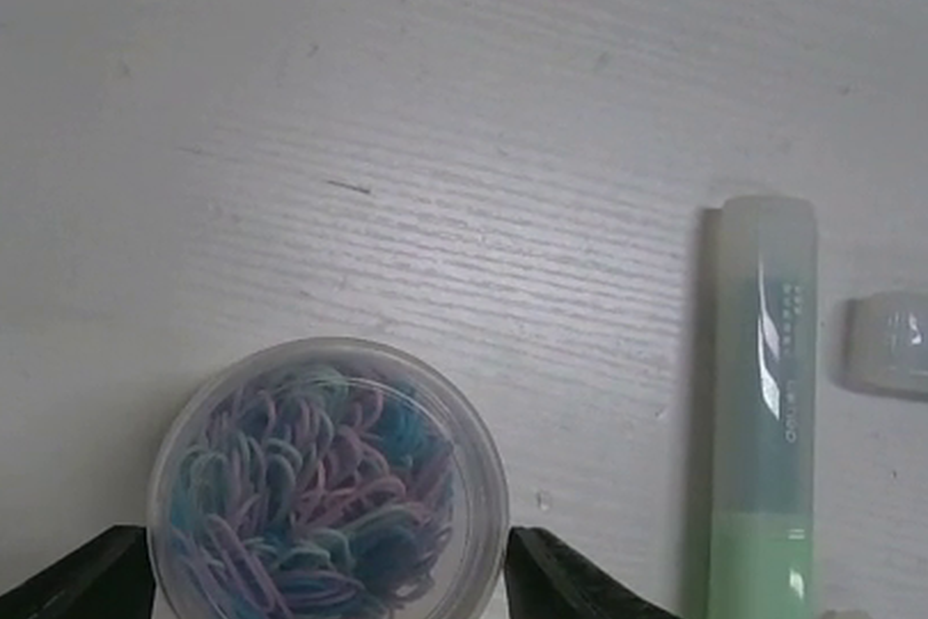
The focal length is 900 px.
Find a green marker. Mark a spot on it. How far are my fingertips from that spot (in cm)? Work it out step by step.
Where the fingertips would meet: at (326, 544), depth ≈ 14.9 cm
Green marker: at (759, 606), depth ≈ 20.1 cm
Forward = object depth - fingertip depth = 20.1 - 14.9 = 5.2 cm
Right of the fingertips ≈ 9.5 cm
Down from the fingertips ≈ 2.0 cm
Distance = sqrt(forward^2 + right^2 + down^2) = sqrt(5.2^2 + 9.5^2 + 2.0^2) = 11.0 cm
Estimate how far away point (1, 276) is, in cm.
18.1
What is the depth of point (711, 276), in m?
0.21
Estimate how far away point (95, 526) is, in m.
0.19
